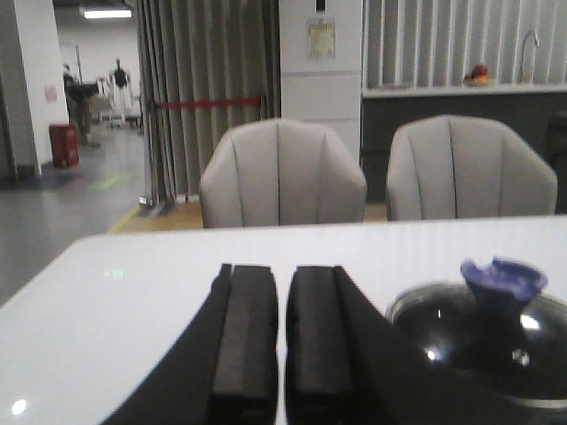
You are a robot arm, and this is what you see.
[INFO] additional distance pixel <515, 197> beyond pixel <521, 256>: 55.4 cm
[INFO] depth at pixel <338, 379>: 7.7 cm
[INFO] distance from camera to pixel <331, 356>: 8.2 cm
[INFO] camera distance difference pixel <266, 208> vs pixel <41, 319>: 77.2 cm
[INFO] pixel <450, 155> z-depth: 135.1 cm
